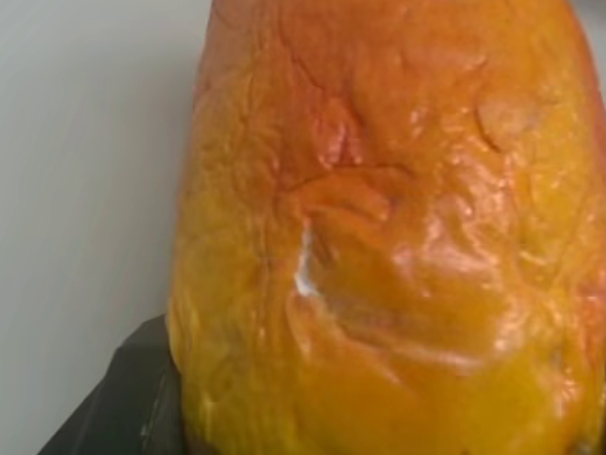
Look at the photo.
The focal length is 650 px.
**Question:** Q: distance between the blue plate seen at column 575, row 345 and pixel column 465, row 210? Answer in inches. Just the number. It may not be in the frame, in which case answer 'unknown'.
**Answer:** unknown

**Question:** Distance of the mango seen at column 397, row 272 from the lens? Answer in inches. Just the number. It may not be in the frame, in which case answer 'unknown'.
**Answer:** 2.3

